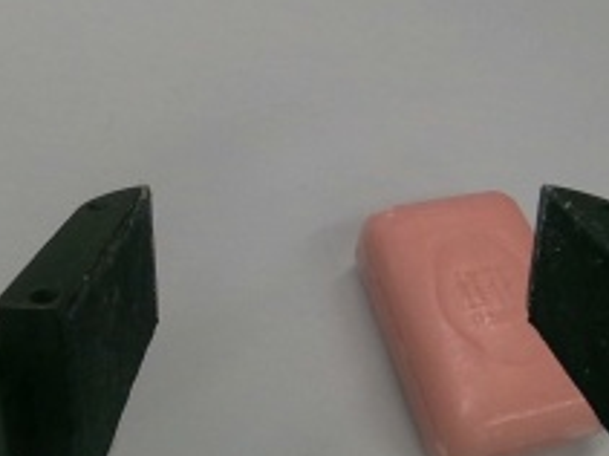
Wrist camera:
[INFO] lens-to-pixel (134,344) distance: 3.5 in
[INFO] pixel of the soap bar: (471,324)
[INFO] pixel (287,243) depth: 8.7 in
